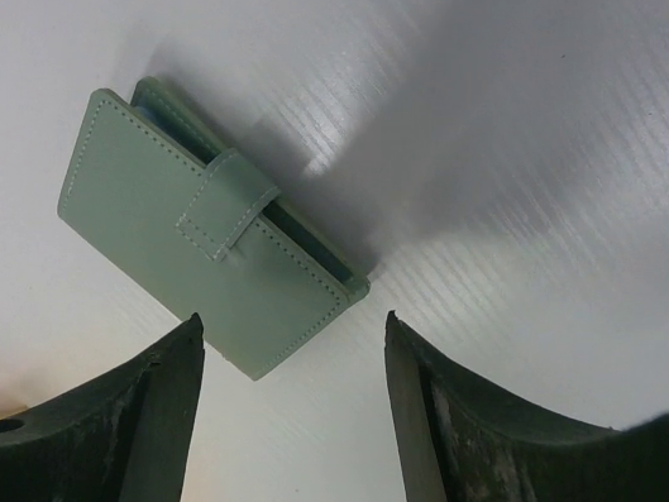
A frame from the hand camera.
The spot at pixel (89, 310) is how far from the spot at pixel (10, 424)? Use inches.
7.2 in
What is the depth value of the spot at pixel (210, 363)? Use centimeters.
23.2 cm
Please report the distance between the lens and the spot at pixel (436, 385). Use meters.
0.093 m
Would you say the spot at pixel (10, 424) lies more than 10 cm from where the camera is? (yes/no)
no
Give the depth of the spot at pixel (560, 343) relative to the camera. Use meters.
0.174 m
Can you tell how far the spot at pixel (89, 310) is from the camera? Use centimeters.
24.0 cm
